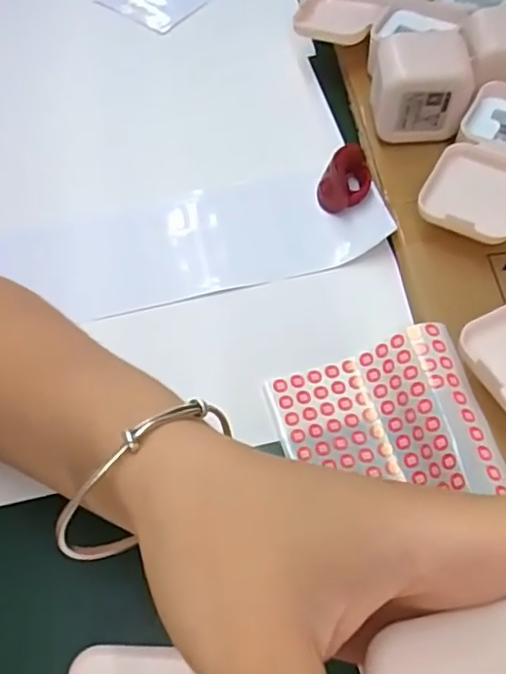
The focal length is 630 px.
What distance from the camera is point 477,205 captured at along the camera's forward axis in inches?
14.03

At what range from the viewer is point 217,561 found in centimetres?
14.5

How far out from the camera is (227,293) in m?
0.386

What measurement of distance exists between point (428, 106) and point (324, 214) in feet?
0.297

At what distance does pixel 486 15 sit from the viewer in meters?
0.408

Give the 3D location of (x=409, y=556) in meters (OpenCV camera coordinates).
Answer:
(0.033, 0.046, 0.133)

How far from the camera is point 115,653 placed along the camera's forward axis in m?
0.247

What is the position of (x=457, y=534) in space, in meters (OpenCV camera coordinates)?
(0.043, 0.041, 0.134)

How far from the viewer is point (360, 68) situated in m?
0.462

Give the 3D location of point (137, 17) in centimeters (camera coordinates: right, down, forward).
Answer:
(-10.0, -27.4, 53.3)

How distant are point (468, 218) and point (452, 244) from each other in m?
0.030

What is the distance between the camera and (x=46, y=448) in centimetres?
22.7

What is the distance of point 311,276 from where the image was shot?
1.277 feet

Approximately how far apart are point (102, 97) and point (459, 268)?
369 mm

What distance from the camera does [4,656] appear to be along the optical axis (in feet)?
0.935

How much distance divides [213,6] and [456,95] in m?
0.260
